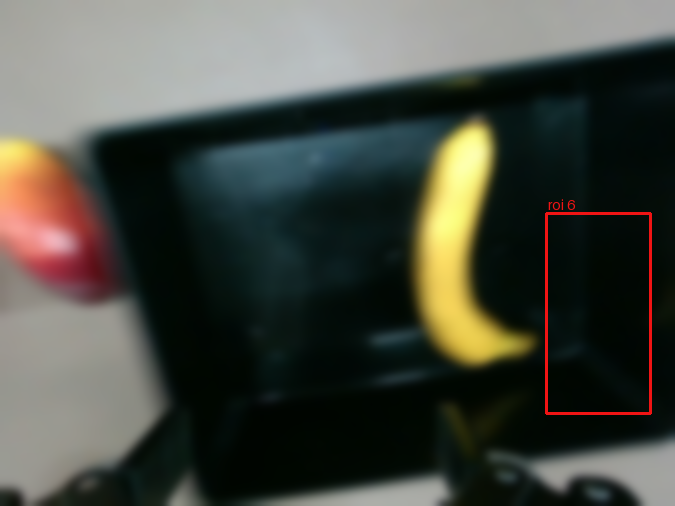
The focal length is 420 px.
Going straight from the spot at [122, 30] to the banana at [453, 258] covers 27 centimeters.
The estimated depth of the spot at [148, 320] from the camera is 24 centimeters.
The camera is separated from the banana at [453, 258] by 29 centimeters.
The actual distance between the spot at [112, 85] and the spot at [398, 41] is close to 20 centimeters.
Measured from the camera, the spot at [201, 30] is 28 centimeters away.
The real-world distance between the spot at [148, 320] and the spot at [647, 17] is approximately 38 centimeters.
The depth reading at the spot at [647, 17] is 28 centimeters.
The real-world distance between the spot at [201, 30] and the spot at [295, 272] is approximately 18 centimeters.
